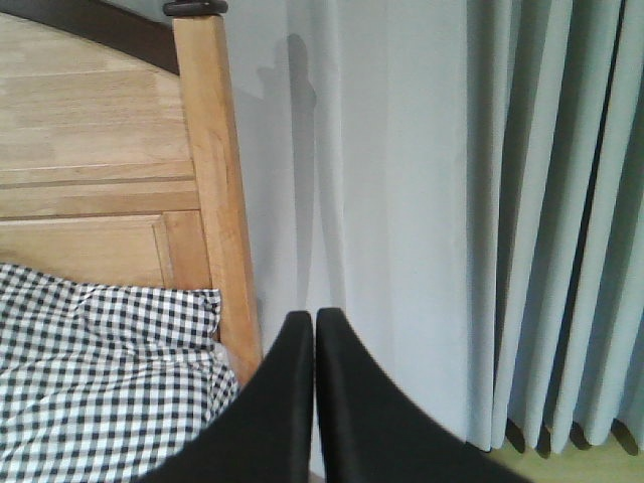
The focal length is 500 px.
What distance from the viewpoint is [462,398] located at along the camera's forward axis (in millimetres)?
958

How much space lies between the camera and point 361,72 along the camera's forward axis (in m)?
0.80

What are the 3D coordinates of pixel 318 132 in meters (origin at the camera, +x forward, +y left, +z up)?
(0.845, -0.012, 0.147)

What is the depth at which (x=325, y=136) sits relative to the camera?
818 mm

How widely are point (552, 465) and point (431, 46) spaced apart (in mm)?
982

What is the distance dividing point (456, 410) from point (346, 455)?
1.00 metres

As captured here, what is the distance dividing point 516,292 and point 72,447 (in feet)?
2.70

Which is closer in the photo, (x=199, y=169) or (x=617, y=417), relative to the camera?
(x=199, y=169)

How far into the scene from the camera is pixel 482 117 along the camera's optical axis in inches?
35.65

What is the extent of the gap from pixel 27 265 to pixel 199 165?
34.9 centimetres

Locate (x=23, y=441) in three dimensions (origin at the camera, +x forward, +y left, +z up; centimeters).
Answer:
(62.5, 35.7, -27.7)

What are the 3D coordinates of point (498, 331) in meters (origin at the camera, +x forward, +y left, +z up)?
(1.062, -0.396, -0.238)

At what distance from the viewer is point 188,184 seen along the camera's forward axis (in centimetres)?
77.9

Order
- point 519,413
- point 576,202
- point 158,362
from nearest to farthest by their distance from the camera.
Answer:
1. point 158,362
2. point 576,202
3. point 519,413

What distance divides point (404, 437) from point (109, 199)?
0.80 meters

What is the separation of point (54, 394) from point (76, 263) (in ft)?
0.77

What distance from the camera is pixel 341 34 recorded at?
0.77 metres

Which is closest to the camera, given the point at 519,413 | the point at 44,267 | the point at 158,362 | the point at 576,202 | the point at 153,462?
the point at 153,462

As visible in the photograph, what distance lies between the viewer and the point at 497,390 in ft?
3.63

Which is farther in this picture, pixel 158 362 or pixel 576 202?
pixel 576 202

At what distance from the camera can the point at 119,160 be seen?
2.530ft

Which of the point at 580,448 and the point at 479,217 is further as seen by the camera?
the point at 580,448

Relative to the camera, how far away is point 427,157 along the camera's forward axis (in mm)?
854
